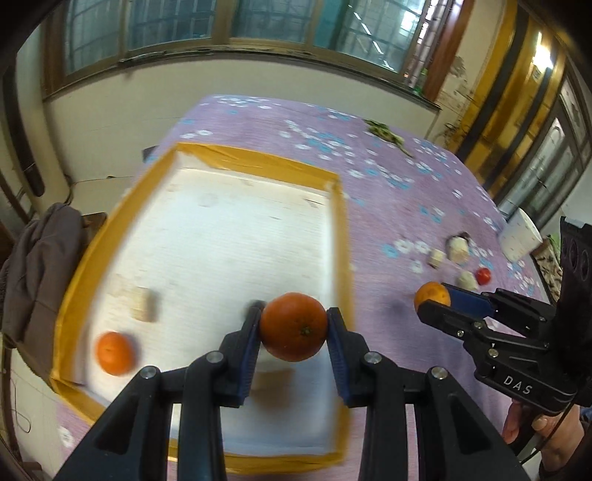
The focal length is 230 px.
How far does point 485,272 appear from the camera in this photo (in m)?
0.27

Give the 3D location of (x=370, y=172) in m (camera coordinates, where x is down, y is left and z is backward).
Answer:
(-0.154, -0.147, -0.387)

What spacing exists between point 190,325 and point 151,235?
4.30 inches

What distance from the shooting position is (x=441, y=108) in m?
1.01

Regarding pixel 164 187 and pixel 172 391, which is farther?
pixel 164 187

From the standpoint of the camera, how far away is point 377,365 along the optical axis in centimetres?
7.2

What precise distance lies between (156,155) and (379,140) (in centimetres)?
52.0

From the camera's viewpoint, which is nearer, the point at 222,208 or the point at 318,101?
the point at 222,208

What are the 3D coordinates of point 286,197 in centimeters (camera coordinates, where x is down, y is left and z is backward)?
(-7.5, 0.7, -29.2)

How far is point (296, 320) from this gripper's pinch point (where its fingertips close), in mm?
30

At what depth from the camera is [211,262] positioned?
0.698 feet

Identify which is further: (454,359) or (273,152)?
(273,152)

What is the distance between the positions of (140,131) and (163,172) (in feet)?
4.26

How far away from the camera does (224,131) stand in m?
0.38

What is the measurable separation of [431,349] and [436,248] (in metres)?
0.17

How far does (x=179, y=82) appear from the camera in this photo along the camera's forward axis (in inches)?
33.51

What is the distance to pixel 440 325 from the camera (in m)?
0.13

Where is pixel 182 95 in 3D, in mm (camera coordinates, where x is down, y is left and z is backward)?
(-881, 605, -923)

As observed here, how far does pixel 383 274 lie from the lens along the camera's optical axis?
0.826ft

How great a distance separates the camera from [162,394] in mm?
60

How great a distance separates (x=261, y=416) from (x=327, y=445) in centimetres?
6.2

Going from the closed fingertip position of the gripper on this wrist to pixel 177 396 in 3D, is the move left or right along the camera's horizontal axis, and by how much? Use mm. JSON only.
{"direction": "left", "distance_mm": 41}

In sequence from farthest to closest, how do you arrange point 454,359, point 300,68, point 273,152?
point 300,68 → point 273,152 → point 454,359

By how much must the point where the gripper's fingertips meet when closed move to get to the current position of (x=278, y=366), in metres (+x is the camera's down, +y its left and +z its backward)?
(0.057, 0.011, -0.040)

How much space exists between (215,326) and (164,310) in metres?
0.05

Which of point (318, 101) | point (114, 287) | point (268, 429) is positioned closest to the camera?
point (268, 429)

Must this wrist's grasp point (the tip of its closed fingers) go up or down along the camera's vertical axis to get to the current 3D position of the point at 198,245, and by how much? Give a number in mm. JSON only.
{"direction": "up", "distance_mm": 45}
